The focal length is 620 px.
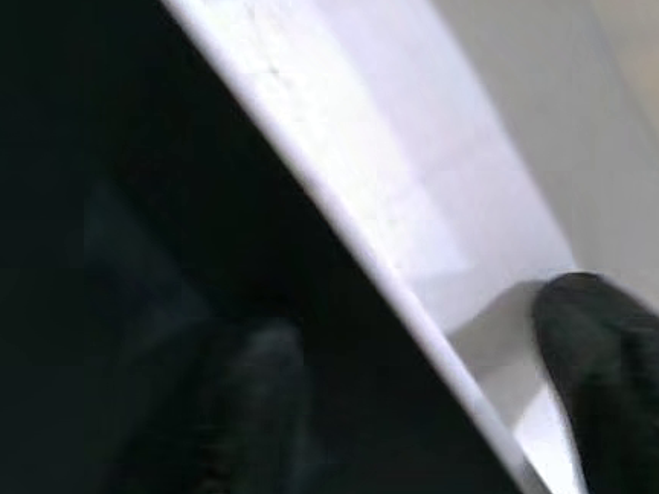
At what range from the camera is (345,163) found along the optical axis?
0.359 ft

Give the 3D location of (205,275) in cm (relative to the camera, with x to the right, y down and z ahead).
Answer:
(-2.0, 0.4, 10.0)

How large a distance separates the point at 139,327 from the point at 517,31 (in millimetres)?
91

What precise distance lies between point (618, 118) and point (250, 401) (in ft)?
0.323

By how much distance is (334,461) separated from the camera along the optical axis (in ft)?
0.323

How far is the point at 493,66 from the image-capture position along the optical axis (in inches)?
4.70

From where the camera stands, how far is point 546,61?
0.123 meters

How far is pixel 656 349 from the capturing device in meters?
0.067

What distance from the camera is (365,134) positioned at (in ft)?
0.365

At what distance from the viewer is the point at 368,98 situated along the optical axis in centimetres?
11.2

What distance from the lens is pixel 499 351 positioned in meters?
0.109

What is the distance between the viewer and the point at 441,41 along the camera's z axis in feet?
0.384

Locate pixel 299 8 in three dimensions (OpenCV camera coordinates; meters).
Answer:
(-0.005, -0.042, 0.110)

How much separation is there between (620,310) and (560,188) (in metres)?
0.045

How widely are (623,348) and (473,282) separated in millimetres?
44

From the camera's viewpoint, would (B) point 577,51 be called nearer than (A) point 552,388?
No

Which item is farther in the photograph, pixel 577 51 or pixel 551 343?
pixel 577 51

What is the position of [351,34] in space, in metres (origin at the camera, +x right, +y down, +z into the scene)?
(0.004, -0.039, 0.113)
